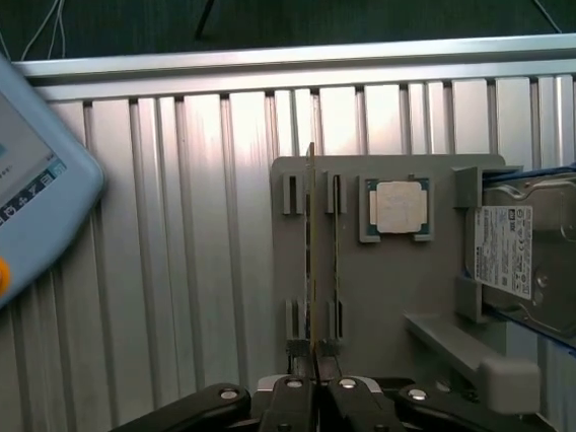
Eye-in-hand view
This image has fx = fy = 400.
- Is point (286, 1) nearer than 90 inches to the camera or not? Yes or no?
- yes
- Is point (187, 337) nearer than 20 inches to the camera or not? Yes or no?
- yes
- How much distance lies between point (439, 158) and point (497, 265), point to point?
- 4.2 inches
- Using depth, how far is point (187, 337) from point (223, 111)?
- 8.1 inches
- Give me the range from the camera to point (223, 111).
- 14.1 inches
